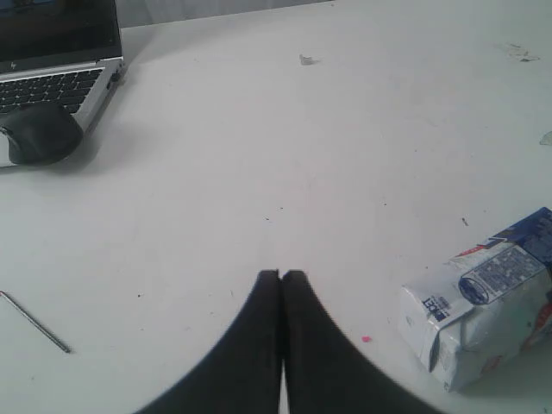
The small blue-white carton seen at (479, 311) has a depth from the camera of 19.0 cm.
The point at (44, 213) sits 37.1 cm from the camera.
The range from the camera to the point at (203, 297) is 27.8 cm.
Taking depth into account, the small blue-white carton seen at (479, 311) and the point at (329, 157) are 20.5 cm apart.
The camera sees the point at (194, 358) at a depth of 24.7 cm.
The point at (446, 266) is at a depth of 21.0 cm.
The camera is separated from the point at (497, 102) by 40.0 cm.
